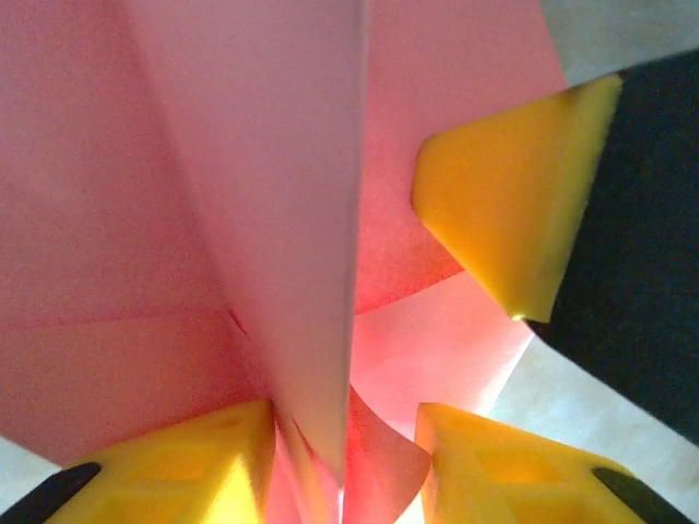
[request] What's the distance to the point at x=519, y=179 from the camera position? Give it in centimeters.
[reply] 6.3 centimeters.
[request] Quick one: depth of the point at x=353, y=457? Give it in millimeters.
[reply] 89 millimeters.
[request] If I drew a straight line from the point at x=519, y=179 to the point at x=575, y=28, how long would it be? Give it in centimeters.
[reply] 6.3 centimeters.
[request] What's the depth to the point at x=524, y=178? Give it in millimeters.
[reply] 62 millimeters.
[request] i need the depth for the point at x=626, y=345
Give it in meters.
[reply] 0.055 meters.
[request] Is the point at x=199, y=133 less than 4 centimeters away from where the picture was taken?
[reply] No.
